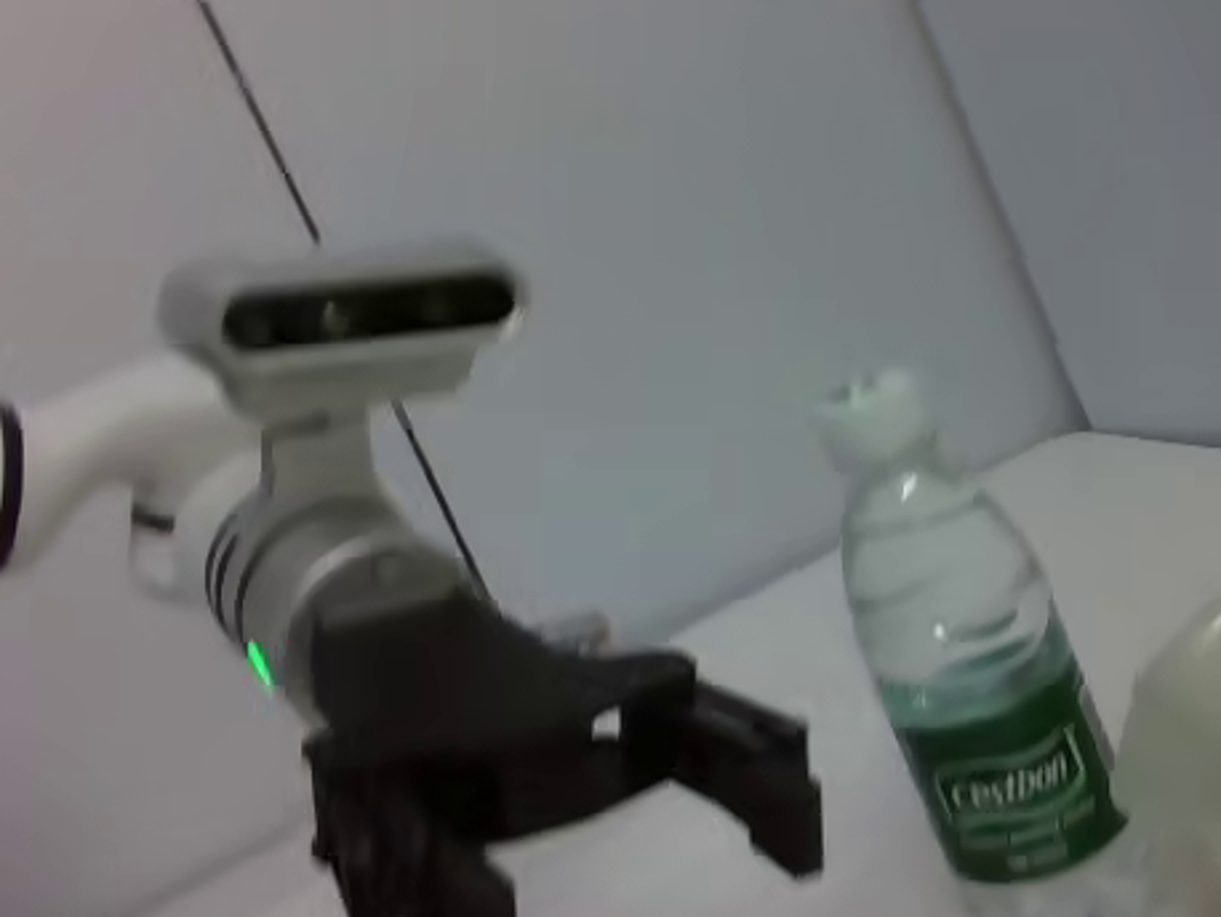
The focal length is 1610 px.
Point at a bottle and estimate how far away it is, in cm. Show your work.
Location: (977, 707)
Edges: (880, 703), (1064, 632)
Span in the image = √((1064 - 880)² + (703 - 632)²) = 197 px
Actual span ≈ 5.7 cm
Distance = focal length × actual span / span in the image = 1610 × 5.7 / 197 = 46.6 cm
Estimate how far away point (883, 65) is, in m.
0.909
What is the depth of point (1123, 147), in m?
0.801
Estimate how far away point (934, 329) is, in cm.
93.5
